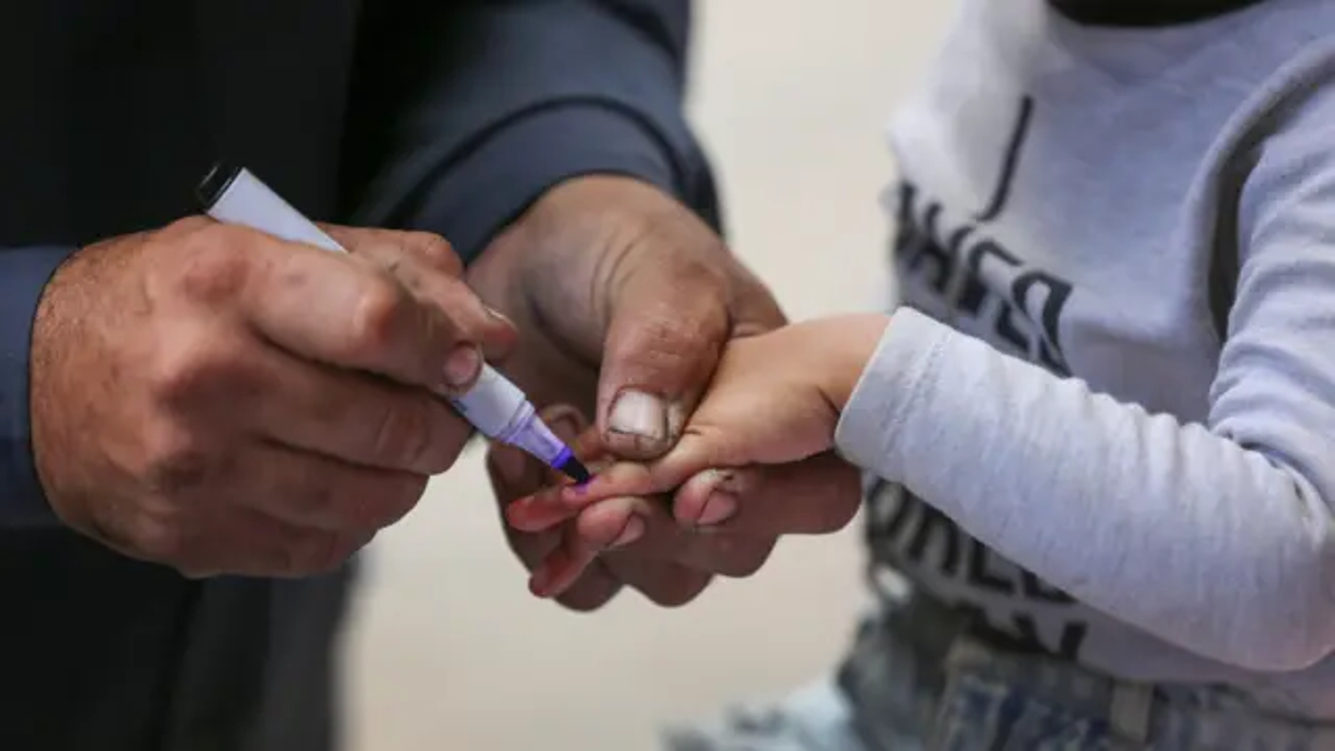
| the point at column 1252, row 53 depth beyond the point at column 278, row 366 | 94 millimeters |
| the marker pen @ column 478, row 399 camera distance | 653 millimeters |
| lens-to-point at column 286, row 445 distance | 635 millimeters |
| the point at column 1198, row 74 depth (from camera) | 729 millimeters |
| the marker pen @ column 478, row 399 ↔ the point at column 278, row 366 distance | 56 millimeters |
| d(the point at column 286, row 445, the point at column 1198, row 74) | 266 millimeters |
